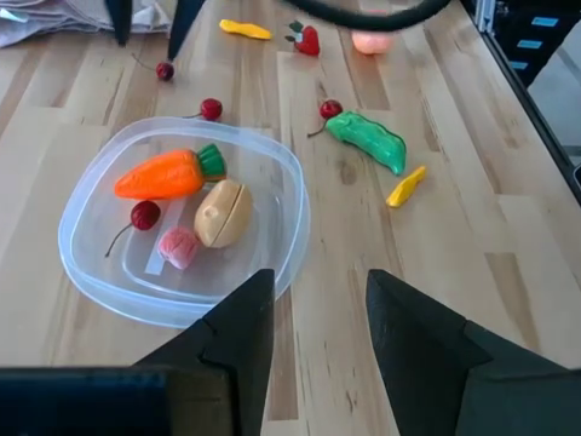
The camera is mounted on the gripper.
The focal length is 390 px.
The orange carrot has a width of 3.6 cm.
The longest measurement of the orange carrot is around 8.7 cm.
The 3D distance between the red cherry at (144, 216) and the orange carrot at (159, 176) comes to 3.3 cm.
